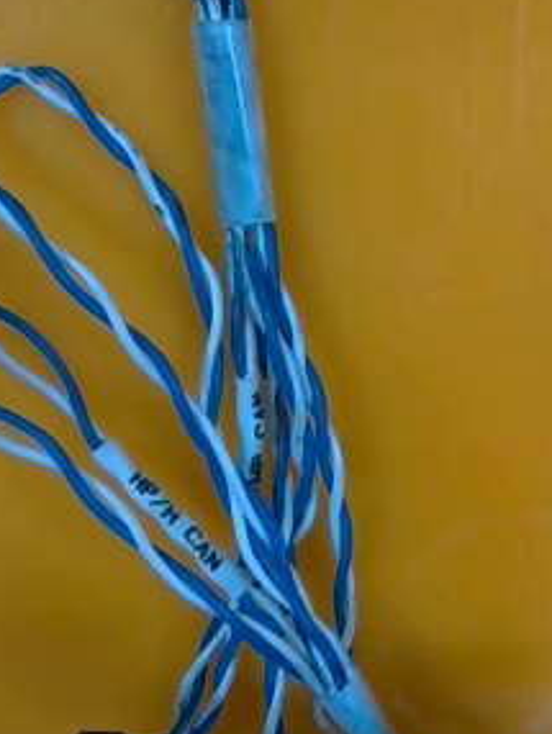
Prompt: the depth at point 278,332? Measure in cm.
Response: 10.2

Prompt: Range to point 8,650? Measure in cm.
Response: 11.9

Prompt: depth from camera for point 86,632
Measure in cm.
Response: 11.8

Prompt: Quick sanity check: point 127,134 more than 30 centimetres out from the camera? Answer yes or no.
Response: No.

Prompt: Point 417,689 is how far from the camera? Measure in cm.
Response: 11.8

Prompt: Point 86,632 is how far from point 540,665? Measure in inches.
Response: 2.0

